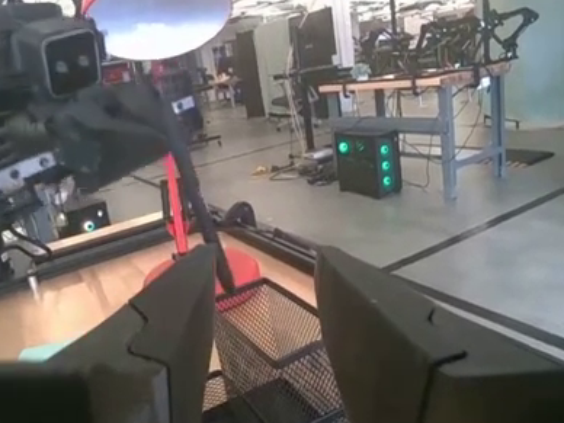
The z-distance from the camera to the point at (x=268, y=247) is 27.0 inches.
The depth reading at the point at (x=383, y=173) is 138.6 inches.
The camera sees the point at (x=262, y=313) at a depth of 15.1 inches.
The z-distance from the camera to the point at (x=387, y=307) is 3.0 inches.
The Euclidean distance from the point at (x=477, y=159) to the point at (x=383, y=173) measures 27.5 inches.
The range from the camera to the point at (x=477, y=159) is 141.5 inches.
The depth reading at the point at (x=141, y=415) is 1.9 inches.
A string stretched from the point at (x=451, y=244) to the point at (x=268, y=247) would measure 85.6 inches.
